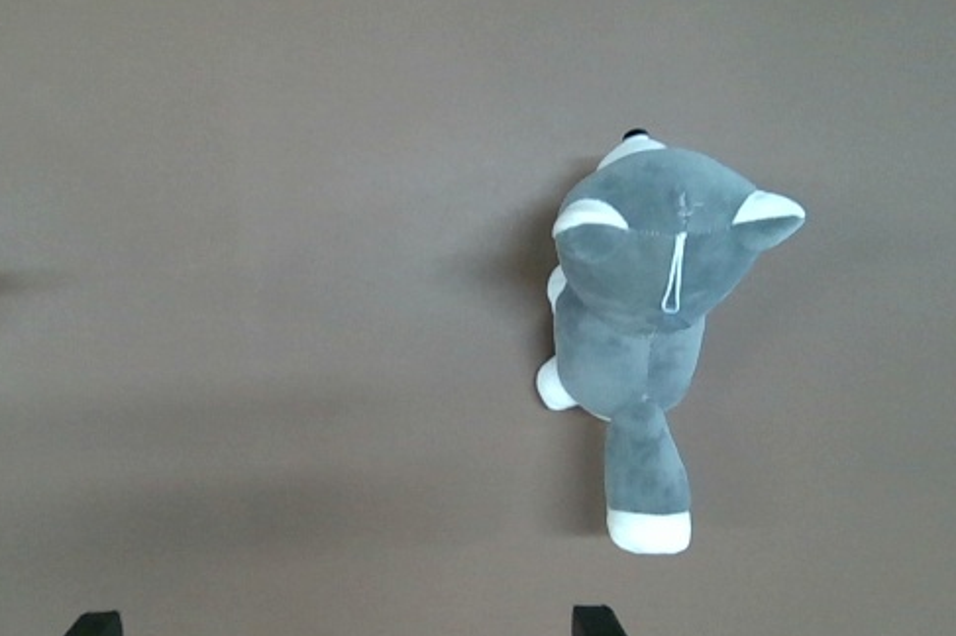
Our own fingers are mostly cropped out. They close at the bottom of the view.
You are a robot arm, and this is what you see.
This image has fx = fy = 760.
from the fingertips, is the toy at <662, 230> under 50 centimetres away
Return a boolean. -> True
